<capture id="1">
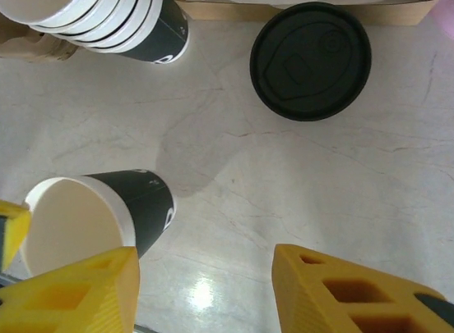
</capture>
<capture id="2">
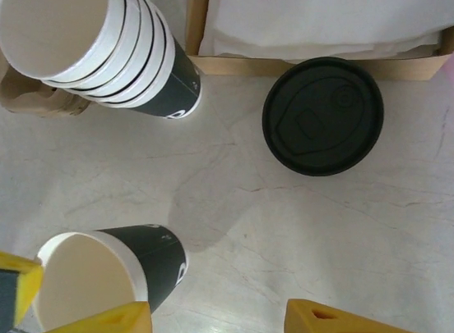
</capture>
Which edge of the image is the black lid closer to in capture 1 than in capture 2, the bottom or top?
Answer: top
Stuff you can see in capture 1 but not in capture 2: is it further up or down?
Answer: down
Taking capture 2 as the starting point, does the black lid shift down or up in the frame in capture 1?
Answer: up
